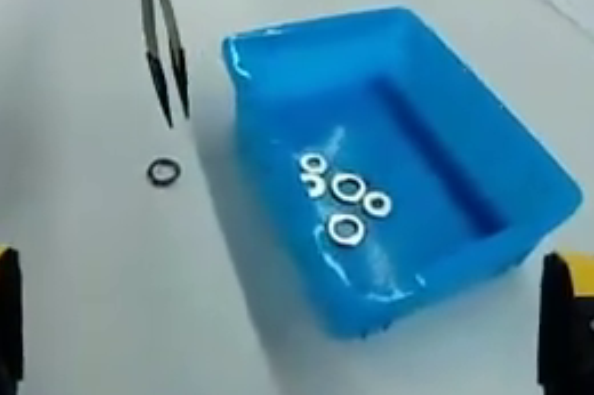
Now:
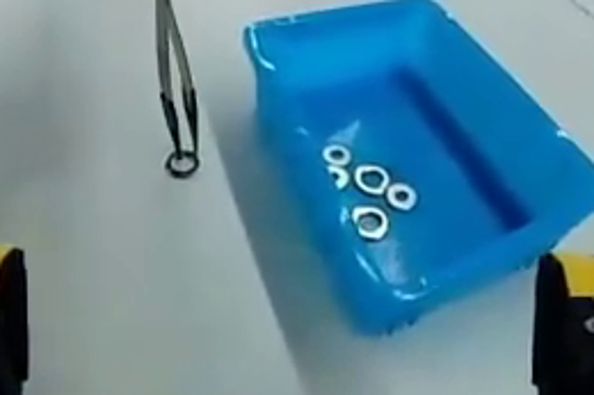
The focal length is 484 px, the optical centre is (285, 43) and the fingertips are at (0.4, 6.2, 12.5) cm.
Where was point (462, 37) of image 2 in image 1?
[439, 47]
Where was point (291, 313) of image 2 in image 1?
[267, 318]
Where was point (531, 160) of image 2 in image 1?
[506, 169]
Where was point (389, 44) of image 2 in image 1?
[368, 54]
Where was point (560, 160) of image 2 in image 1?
[535, 169]
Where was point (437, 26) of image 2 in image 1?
[415, 35]
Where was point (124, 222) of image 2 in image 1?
[106, 230]
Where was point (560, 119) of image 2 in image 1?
[535, 129]
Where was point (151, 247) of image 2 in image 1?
[133, 254]
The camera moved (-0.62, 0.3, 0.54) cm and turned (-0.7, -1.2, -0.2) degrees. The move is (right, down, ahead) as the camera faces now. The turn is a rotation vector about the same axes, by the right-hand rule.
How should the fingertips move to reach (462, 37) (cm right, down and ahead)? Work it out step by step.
In image 1: (439, 47)
Lens distortion: too large to triangulate
Estimated depth ≈ 26.2 cm
Right of the camera ≈ 10.0 cm
Down from the camera ≈ -0.3 cm
Offset = (right, down, depth) - fingertips = (10.0, -0.3, 26.2) - (0.4, 6.2, 12.5) = (9.6, -6.5, 13.7) cm
Between the fingers? no
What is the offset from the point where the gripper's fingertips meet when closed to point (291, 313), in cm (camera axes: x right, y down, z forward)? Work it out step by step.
In image 1: (267, 318)
Lens distortion: too large to triangulate
Estimated depth ≈ 18.1 cm
Right of the camera ≈ 0.2 cm
Down from the camera ≈ 11.4 cm
Offset = (right, down, depth) - fingertips = (0.2, 11.4, 18.1) - (0.4, 6.2, 12.5) = (-0.2, 5.2, 5.6) cm
Between the fingers? no
